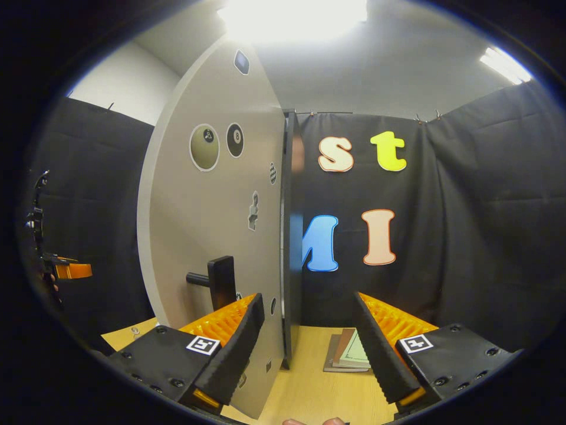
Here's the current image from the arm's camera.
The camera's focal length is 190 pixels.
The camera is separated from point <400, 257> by 30.7 in.
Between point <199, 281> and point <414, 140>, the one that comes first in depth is point <199, 281>.
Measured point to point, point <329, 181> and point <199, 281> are 34.2 in apart.
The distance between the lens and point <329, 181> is 35.9 in.
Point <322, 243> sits 34.1 in from the camera.
